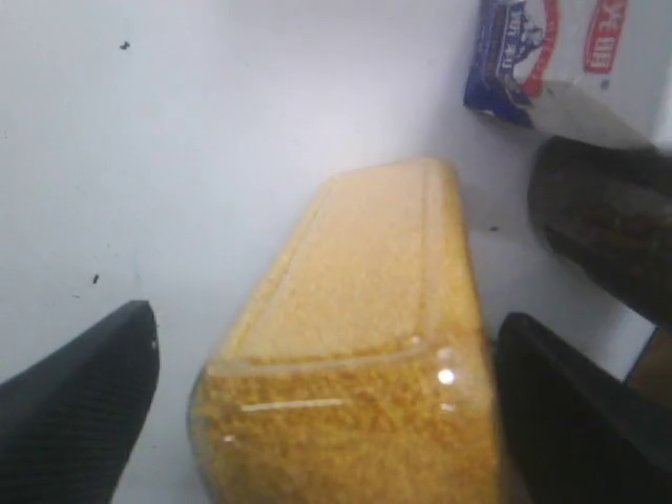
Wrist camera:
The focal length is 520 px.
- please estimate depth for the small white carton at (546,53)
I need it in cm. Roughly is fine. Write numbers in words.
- Fifteen centimetres.
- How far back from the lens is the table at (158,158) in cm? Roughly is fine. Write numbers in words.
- Twenty centimetres.
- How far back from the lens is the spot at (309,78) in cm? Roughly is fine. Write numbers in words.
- Twenty centimetres.
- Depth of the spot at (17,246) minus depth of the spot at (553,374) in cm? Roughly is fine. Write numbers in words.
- Eleven centimetres.
